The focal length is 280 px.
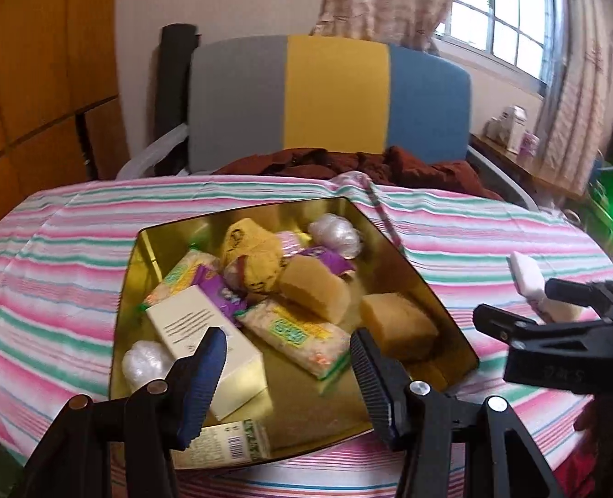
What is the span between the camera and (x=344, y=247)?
1.075 feet

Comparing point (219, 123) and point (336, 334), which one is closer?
point (336, 334)

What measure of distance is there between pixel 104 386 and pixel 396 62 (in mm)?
1175

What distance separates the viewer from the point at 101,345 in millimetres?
220

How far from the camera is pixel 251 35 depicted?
3.091 feet

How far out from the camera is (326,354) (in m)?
0.212

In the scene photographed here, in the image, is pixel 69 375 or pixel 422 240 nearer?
pixel 69 375

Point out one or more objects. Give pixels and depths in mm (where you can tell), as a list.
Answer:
- curtained window (499, 16)
- padded chair (330, 98): 892 mm

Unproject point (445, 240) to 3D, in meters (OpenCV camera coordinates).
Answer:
(0.220, -0.014, 0.408)

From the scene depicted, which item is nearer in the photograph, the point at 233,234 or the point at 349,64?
the point at 233,234

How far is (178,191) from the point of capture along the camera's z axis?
47.6 cm

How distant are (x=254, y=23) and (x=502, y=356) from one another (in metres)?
1.348

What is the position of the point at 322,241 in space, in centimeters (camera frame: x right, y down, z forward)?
(1.9, -0.8, 33.7)

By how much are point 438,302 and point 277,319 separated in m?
0.144

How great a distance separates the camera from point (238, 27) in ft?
2.994

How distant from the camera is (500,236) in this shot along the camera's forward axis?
44.2cm

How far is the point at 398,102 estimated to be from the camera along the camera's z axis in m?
0.893

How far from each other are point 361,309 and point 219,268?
15.0 centimetres
